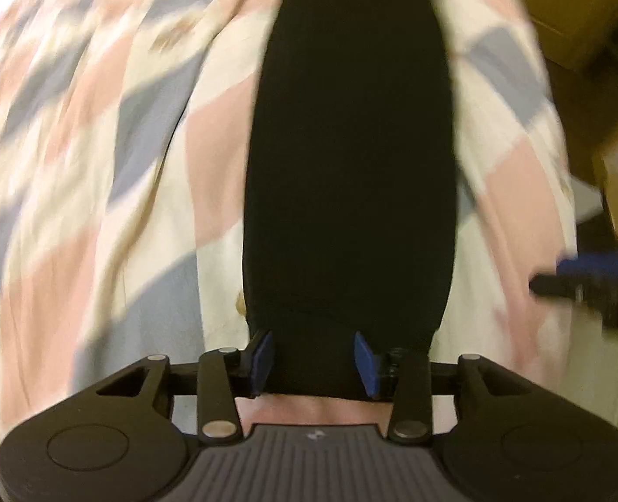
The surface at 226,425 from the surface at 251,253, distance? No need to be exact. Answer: 17 centimeters
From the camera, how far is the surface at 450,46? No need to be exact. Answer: 32 centimeters
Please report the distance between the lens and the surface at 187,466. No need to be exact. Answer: 5 centimeters
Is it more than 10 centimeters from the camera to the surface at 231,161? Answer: yep
